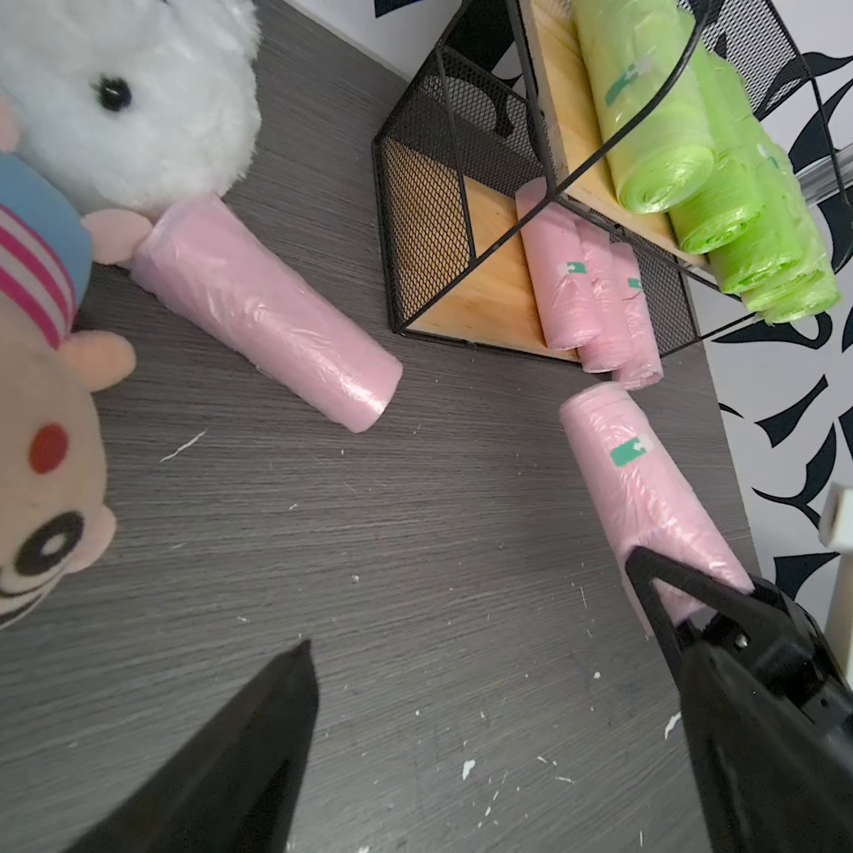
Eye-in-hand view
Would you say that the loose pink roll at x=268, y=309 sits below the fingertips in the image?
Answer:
no
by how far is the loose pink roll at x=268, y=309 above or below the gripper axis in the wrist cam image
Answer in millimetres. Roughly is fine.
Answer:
up by 21
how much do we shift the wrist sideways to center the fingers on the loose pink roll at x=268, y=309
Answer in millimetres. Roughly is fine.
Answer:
left by 113
